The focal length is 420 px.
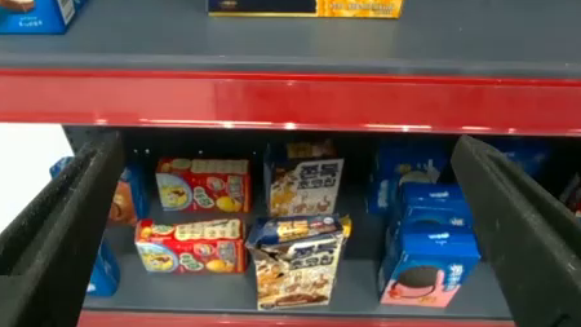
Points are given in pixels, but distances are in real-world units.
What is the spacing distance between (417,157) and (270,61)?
1.268ft

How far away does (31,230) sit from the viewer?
84mm

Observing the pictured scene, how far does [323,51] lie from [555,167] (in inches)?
22.24

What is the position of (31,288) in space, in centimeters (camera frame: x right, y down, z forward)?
(-4.6, 2.2, 7.1)

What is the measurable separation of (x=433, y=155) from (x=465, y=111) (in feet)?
1.09

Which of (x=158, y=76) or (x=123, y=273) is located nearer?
(x=158, y=76)

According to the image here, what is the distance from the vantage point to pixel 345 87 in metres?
0.28

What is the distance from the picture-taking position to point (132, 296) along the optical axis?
0.56 metres

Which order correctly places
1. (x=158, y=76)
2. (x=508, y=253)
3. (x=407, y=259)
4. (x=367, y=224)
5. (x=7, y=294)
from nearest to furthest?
(x=7, y=294)
(x=508, y=253)
(x=158, y=76)
(x=407, y=259)
(x=367, y=224)

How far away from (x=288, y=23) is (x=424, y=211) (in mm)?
331

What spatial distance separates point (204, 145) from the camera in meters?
0.67

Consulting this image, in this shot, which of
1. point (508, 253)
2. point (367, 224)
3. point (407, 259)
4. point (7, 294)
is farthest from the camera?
point (367, 224)

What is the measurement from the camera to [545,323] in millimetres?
89

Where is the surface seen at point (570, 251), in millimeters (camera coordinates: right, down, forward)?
(56, 18, 90)

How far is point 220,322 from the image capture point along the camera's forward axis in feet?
1.83

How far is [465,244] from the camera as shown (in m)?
0.51

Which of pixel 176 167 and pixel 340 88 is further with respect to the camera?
pixel 176 167

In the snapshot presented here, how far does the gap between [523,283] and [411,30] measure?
0.26m

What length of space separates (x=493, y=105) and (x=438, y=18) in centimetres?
8.8

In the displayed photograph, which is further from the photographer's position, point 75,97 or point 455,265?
point 455,265

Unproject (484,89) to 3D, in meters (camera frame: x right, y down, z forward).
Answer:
(0.122, -0.047, 0.283)

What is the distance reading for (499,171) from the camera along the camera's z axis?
11.3 centimetres

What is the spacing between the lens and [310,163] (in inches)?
22.13
